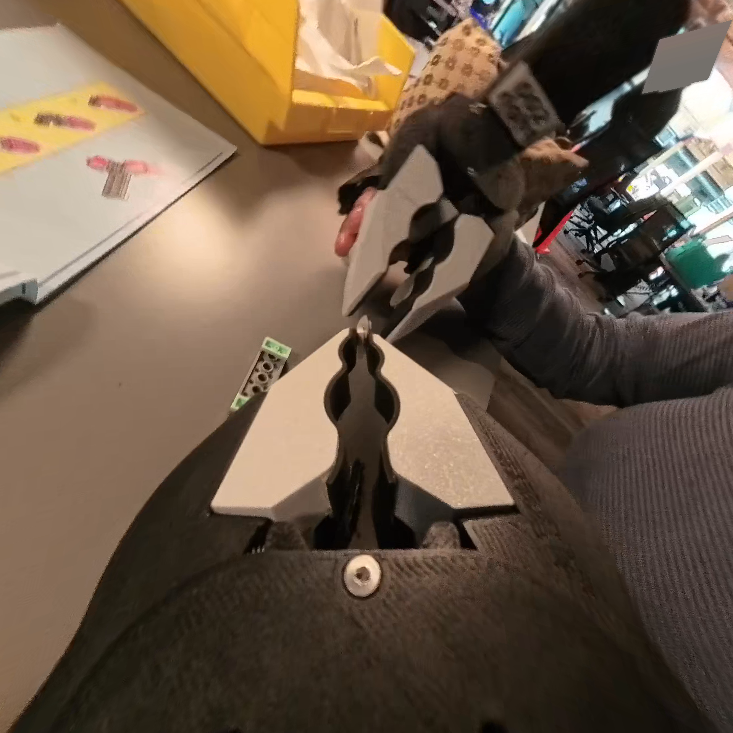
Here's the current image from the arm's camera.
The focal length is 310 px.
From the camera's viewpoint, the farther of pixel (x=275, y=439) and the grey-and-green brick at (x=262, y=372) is the grey-and-green brick at (x=262, y=372).
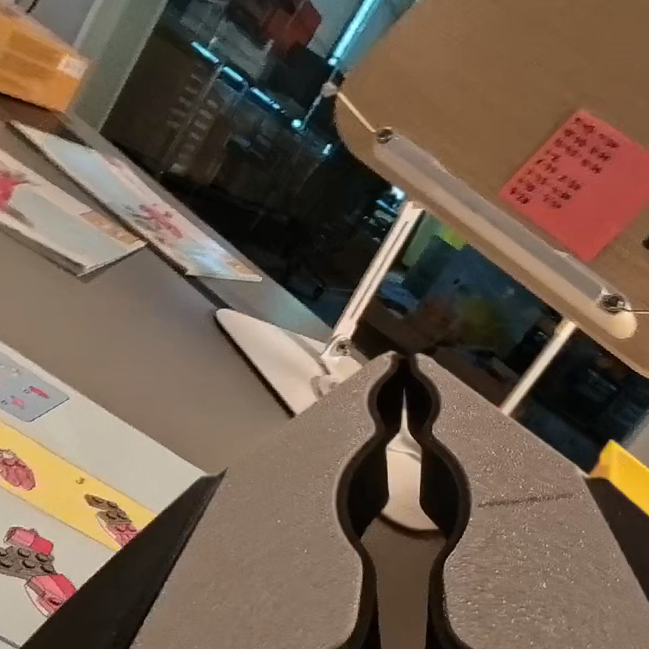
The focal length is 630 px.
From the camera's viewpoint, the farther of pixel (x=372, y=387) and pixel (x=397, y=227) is pixel (x=397, y=227).
